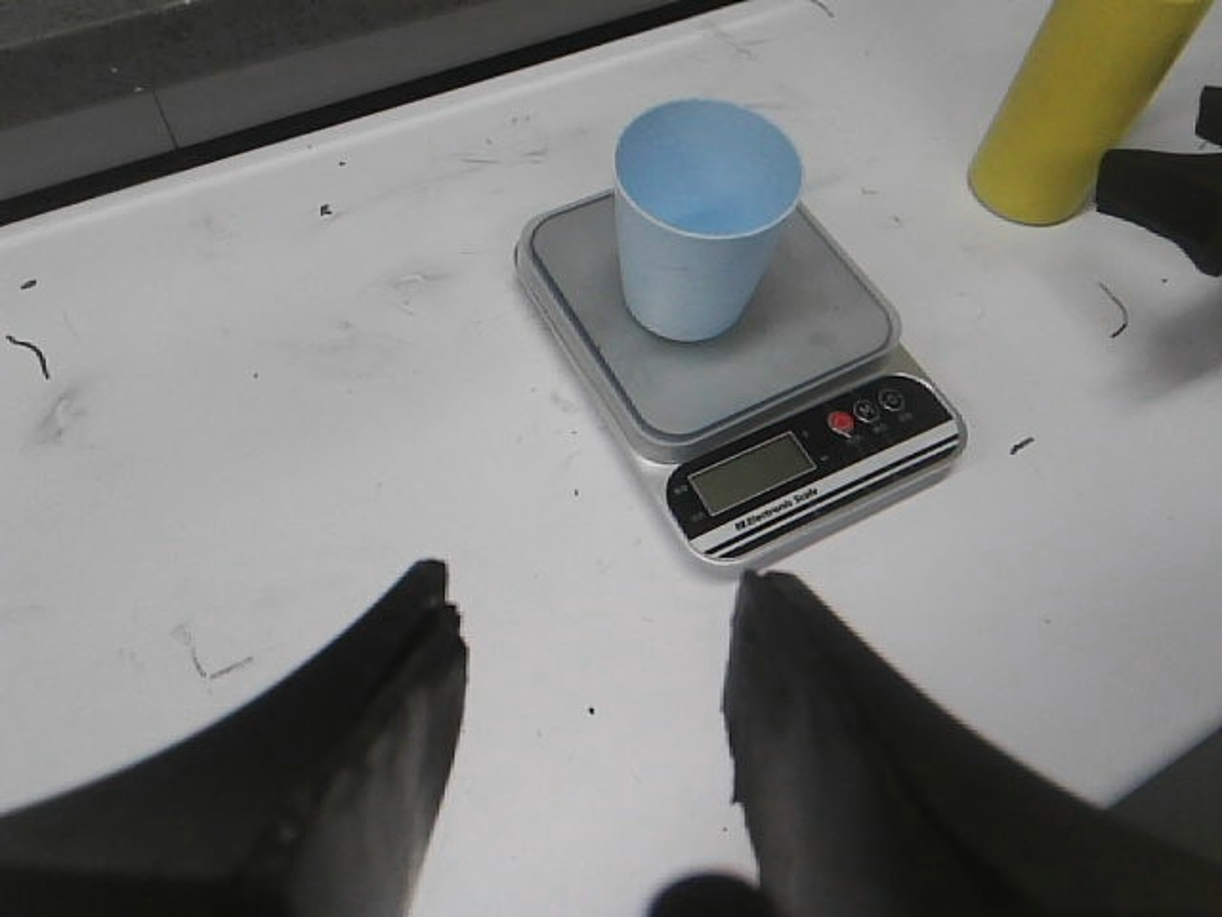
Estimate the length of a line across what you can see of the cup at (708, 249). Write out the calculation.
Physical size ≈ 10.0 cm
Edges: (708, 100), (708, 339)
Size in the image = 339 - 100 = 239 px
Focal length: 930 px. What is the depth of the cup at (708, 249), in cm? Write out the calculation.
Depth = focal length · physical size / size in the image = 930 · 10.0 / 239 = 38.9 cm
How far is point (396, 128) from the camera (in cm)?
54.2
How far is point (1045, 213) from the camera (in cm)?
52.0
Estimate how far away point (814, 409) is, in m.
0.43
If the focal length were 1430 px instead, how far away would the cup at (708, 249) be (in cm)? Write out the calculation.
Depth = focal length · physical size / size in the image = 1430 · 10.0 / 239 = 59.8 cm
